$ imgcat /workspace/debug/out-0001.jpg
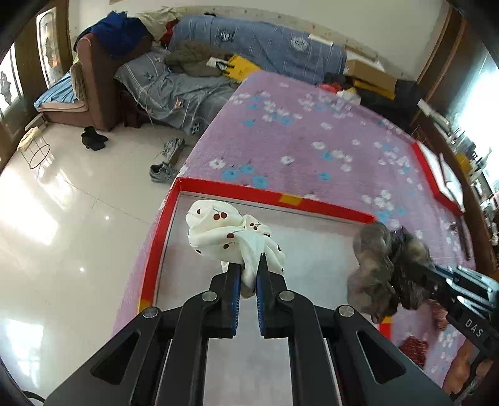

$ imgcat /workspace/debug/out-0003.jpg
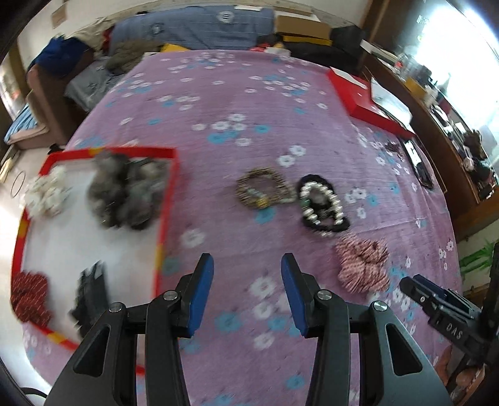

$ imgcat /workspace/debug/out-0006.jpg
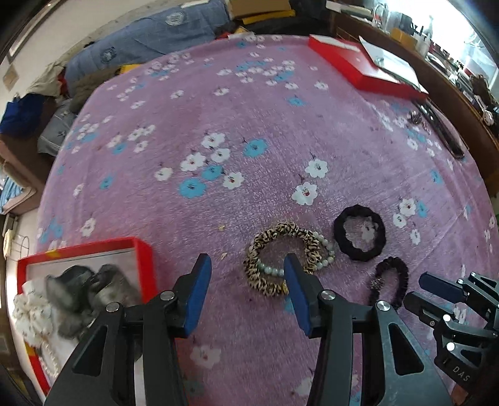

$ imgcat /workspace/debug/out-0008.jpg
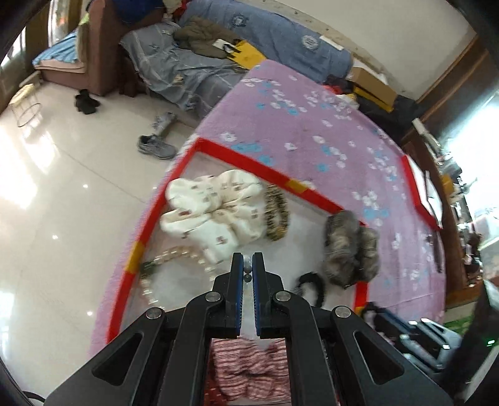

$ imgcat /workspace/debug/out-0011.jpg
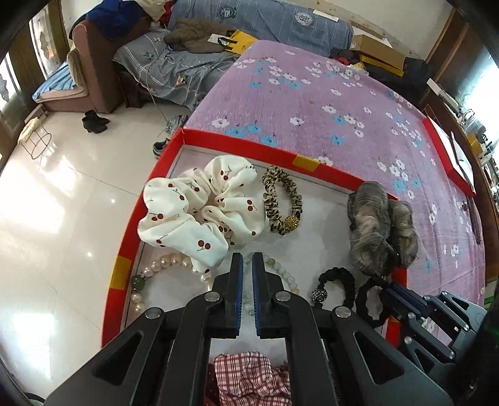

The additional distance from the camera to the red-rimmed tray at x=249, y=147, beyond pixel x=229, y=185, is 3.8 centimetres.
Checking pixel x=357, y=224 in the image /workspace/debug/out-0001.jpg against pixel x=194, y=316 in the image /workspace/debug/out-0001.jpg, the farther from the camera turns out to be pixel x=357, y=224 in the image /workspace/debug/out-0001.jpg.
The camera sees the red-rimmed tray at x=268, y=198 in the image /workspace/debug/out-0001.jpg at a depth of 21.1 centimetres.
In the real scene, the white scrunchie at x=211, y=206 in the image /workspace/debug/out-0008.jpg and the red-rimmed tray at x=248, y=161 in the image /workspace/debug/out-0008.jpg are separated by 8.3 centimetres, point to point.
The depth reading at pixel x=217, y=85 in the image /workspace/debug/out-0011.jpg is 25.8 centimetres.
